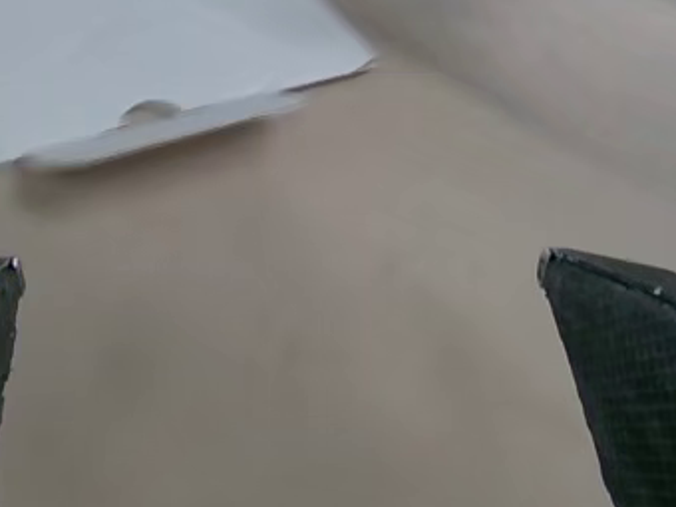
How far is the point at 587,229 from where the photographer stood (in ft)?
0.71

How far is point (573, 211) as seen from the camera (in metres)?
0.22

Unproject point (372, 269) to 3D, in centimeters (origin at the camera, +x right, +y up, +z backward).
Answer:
(0.8, -0.4, -18.7)

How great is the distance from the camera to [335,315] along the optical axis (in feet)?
0.57

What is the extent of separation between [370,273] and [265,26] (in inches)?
3.68

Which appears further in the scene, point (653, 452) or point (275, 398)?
point (275, 398)

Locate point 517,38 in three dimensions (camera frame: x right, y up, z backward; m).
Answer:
(0.059, 0.072, -0.268)

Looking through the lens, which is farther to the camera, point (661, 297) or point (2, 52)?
point (2, 52)

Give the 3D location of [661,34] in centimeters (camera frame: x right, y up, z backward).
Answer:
(11.5, 7.9, -29.4)

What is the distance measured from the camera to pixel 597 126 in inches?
9.77

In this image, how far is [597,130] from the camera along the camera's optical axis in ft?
0.81

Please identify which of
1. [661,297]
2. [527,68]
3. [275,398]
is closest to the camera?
[661,297]

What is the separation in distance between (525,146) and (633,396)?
157 mm

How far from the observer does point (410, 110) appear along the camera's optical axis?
229mm

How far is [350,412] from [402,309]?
31 millimetres

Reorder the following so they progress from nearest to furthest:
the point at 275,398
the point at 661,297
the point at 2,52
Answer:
the point at 661,297 < the point at 275,398 < the point at 2,52

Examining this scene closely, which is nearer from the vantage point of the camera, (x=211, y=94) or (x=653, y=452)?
(x=653, y=452)

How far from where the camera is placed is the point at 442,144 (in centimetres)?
22.4

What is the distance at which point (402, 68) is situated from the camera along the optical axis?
0.791 ft

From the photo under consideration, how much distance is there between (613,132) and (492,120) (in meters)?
0.04

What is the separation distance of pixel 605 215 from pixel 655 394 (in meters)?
0.15

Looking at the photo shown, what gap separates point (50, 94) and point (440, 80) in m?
0.12

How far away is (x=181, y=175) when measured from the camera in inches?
7.45
